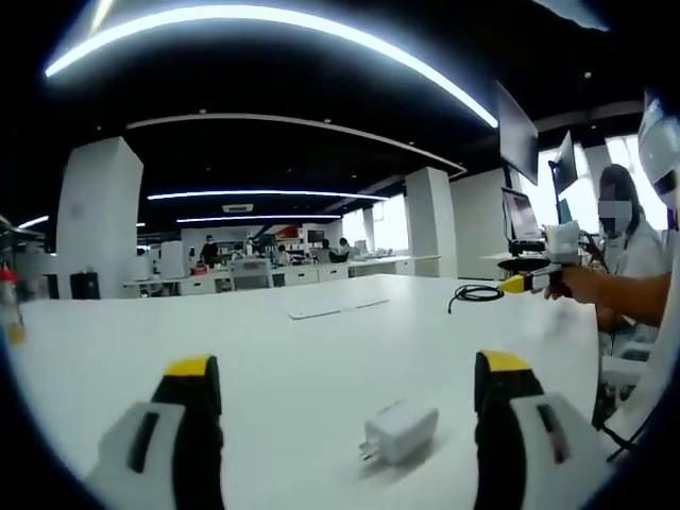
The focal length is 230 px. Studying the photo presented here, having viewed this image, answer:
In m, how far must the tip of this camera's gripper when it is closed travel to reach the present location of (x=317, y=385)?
0.158

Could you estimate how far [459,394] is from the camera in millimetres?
179

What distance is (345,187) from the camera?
5562 mm

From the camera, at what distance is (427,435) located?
0.114 metres

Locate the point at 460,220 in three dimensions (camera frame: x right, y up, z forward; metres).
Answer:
(2.925, 0.854, 5.068)

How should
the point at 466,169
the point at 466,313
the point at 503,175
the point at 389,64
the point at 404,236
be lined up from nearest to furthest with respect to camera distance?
1. the point at 466,313
2. the point at 389,64
3. the point at 503,175
4. the point at 466,169
5. the point at 404,236

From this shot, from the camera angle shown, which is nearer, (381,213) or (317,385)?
(317,385)

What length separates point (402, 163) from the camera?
4.397m

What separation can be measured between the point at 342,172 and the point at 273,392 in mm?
4907

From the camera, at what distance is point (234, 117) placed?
214.9 centimetres

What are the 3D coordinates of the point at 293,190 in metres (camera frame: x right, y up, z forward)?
(-1.232, 1.545, 5.200)

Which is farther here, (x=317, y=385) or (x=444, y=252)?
(x=444, y=252)

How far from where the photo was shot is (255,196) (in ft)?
17.174

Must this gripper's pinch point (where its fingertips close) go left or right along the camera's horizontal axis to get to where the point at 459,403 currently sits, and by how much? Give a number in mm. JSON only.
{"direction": "right", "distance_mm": 118}

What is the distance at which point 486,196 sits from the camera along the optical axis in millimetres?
4397

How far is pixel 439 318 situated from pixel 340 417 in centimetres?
34.2

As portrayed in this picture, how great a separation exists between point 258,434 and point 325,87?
9.519ft

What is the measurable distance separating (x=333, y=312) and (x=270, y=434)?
0.435 meters

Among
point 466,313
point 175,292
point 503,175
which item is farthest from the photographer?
point 503,175

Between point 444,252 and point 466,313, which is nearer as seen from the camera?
point 466,313

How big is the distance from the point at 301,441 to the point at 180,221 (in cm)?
700.1

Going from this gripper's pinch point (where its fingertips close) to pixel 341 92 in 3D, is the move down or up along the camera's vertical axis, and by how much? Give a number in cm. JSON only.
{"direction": "up", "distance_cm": 203.0}

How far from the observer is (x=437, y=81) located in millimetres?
1660

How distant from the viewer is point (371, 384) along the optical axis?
232 millimetres

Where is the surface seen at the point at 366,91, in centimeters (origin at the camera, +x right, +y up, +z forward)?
(26.6, 201.2, 223.5)

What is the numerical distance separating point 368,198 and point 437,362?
6.009 meters

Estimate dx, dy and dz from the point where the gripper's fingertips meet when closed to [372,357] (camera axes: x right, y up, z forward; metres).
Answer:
(0.044, -0.102, 0.180)
